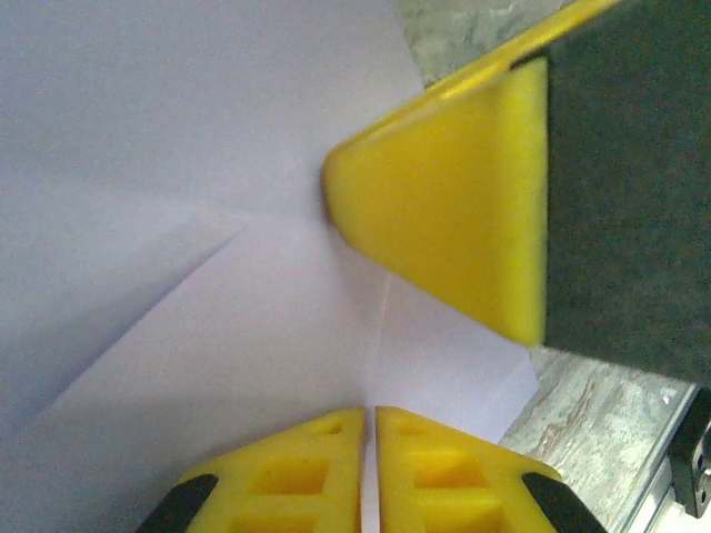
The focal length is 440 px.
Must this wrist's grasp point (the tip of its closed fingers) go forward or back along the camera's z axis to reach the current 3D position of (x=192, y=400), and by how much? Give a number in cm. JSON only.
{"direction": "back", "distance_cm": 2.1}

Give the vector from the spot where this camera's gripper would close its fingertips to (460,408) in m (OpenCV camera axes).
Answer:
(0.025, 0.002, 0.022)

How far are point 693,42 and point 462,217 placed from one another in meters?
0.027

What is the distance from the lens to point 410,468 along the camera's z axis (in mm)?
67

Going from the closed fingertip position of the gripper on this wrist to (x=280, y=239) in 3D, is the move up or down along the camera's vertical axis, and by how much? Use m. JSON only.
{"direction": "up", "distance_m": 0.040}

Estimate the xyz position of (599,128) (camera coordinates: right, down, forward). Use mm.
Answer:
(24, -14, 44)

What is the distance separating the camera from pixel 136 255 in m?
0.063

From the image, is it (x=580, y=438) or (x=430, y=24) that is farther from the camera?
(x=580, y=438)

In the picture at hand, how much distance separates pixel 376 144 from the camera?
0.062 meters

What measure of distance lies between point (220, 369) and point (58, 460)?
2.5 centimetres

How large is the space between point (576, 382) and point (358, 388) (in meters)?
0.097

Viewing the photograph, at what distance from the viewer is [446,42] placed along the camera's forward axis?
9.0 cm

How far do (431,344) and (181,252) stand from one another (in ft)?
0.201

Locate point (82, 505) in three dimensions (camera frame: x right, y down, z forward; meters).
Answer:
(-0.042, 0.036, 0.065)

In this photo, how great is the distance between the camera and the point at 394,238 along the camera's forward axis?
0.066m

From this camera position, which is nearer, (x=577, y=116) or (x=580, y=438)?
(x=577, y=116)

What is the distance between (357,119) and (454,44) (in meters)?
0.031

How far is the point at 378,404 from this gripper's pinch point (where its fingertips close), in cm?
0.6

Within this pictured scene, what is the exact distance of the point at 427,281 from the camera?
64mm

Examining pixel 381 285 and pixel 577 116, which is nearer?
pixel 577 116

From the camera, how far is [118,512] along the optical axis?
2.67 inches

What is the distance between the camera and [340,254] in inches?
3.32

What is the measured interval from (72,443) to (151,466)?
0.013m

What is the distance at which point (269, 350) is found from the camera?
79 millimetres

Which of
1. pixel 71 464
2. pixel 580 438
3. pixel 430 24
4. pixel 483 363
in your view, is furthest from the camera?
pixel 580 438

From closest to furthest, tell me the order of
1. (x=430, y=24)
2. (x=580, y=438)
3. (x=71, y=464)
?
(x=71, y=464), (x=430, y=24), (x=580, y=438)

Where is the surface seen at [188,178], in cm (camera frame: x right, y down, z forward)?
(-2.6, -1.3, 6.6)
